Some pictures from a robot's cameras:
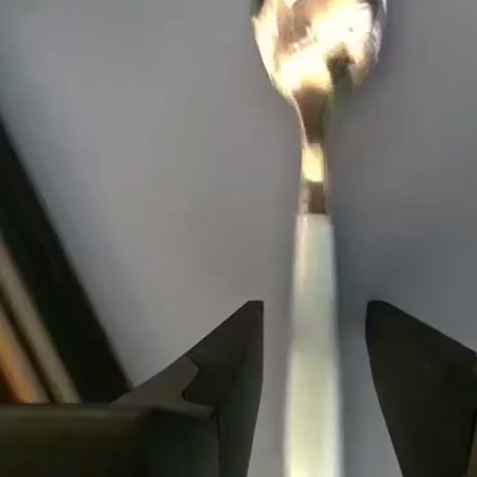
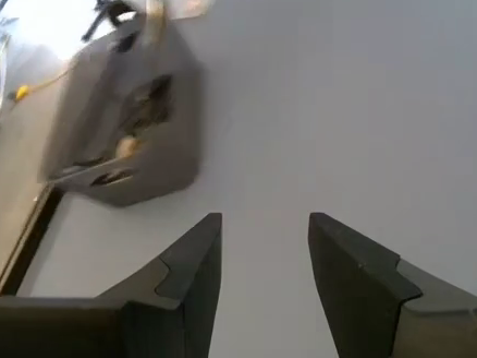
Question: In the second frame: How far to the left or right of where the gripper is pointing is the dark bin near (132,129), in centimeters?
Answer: 12.2 centimetres to the left

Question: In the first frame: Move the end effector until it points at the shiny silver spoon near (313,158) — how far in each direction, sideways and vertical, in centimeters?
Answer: 0.1 centimetres to the left / 4.0 centimetres up

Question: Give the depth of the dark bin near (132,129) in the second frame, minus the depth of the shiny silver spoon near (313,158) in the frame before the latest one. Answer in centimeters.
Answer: 29.2 centimetres

